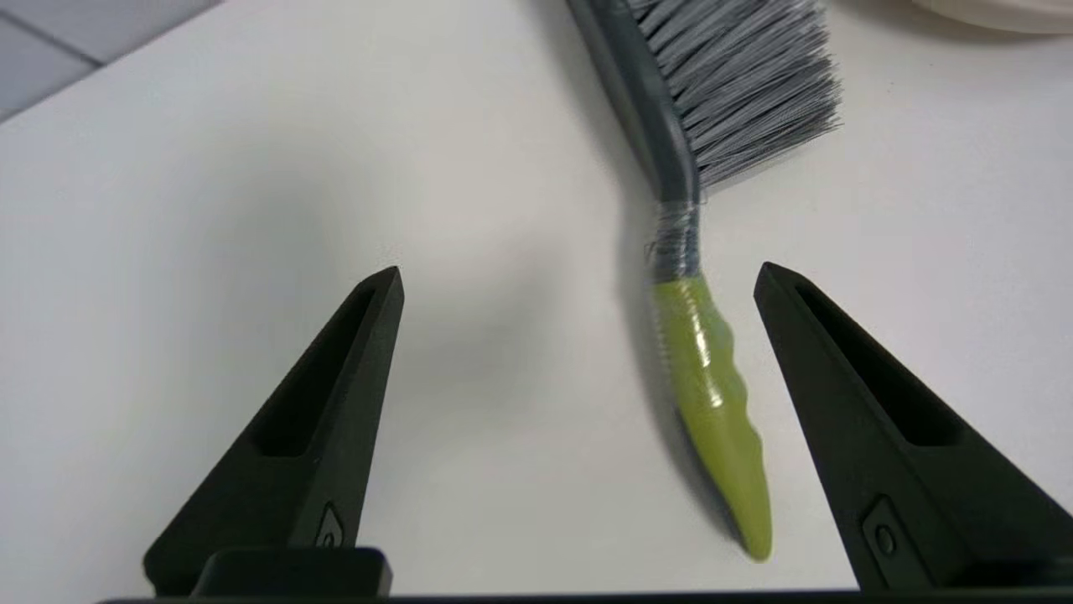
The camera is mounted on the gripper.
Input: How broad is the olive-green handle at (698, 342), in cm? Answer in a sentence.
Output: The span of the olive-green handle at (698, 342) from edge to edge is 2.3 centimetres.
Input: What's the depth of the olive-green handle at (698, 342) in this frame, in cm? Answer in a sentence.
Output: The range from the camera to the olive-green handle at (698, 342) is 20.4 centimetres.
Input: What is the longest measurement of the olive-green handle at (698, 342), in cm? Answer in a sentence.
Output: The span of the olive-green handle at (698, 342) along its longest direction is 11.3 centimetres.
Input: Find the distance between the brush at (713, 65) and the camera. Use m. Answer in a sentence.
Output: The brush at (713, 65) sits 0.202 metres from the camera.
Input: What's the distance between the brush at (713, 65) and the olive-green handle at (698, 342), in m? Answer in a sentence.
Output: The actual distance between the brush at (713, 65) and the olive-green handle at (698, 342) is close to 0.104 metres.
